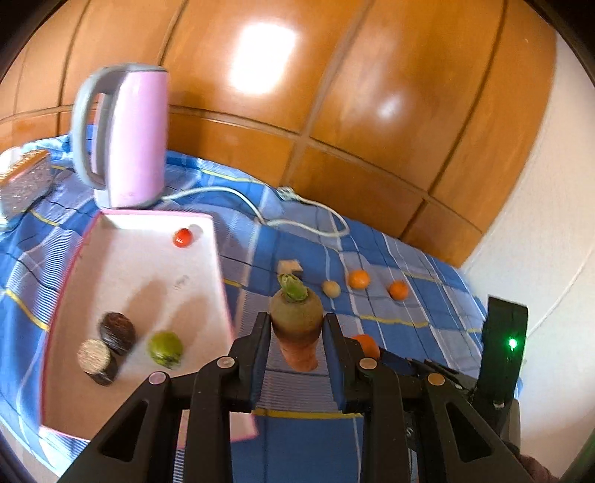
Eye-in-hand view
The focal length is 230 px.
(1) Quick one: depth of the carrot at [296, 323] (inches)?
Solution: 4.3
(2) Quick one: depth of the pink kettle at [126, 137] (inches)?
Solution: 8.9
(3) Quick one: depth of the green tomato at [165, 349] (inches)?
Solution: 6.3
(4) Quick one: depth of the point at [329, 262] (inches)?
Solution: 16.0
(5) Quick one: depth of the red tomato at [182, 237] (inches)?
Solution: 11.2
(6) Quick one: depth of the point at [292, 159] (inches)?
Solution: 19.7
